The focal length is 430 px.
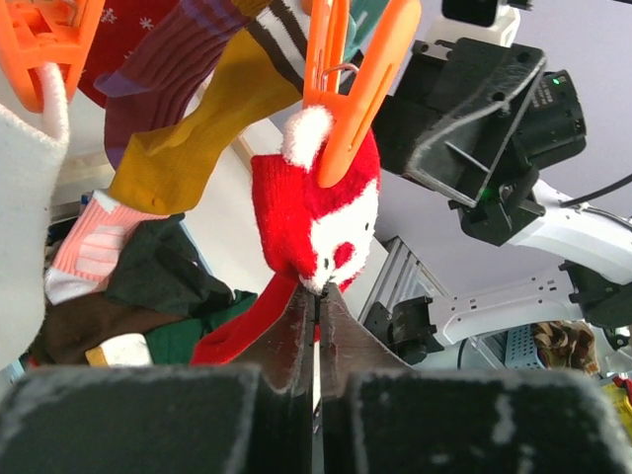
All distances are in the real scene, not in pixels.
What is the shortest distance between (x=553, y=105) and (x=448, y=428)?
13.76 inches

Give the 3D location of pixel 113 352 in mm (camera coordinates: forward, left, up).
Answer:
(388, 185, -105)

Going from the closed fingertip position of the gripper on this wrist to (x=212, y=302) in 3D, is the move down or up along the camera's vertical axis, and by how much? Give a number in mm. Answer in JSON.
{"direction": "down", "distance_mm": 54}

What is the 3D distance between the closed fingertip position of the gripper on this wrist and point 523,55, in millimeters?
207

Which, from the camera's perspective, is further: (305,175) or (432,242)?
(432,242)

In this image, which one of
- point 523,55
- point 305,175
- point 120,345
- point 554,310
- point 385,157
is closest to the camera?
point 305,175

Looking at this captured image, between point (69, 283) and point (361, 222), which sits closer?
point (361, 222)

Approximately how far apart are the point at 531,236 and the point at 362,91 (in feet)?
1.171

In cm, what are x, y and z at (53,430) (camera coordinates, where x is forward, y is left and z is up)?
(3.2, 2.0, -1.4)

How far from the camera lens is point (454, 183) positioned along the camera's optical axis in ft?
0.863

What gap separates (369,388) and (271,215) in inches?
3.69

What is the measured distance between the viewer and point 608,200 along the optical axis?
744mm

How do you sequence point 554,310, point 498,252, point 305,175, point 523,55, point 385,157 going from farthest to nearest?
point 498,252 > point 554,310 > point 385,157 > point 523,55 > point 305,175

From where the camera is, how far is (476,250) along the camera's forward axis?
0.896 m

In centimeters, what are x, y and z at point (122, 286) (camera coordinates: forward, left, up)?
(42.6, 19.3, -5.0)

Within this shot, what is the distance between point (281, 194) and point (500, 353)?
3.380ft

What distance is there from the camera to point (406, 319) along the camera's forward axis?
648 mm

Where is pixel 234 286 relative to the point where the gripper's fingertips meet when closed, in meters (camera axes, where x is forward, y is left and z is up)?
(0.466, 0.118, -0.054)

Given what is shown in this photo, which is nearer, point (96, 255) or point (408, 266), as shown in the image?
point (96, 255)

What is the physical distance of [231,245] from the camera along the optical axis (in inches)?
25.43

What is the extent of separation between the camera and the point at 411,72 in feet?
1.031

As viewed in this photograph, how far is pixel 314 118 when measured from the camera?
0.123 meters

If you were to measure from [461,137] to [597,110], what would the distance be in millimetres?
593

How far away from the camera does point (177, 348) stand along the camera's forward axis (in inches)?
16.81

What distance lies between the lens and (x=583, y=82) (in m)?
0.666

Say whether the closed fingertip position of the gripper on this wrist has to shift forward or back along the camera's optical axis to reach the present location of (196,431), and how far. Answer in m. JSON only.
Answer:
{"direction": "back", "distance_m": 0.118}

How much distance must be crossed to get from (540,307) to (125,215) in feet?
1.670
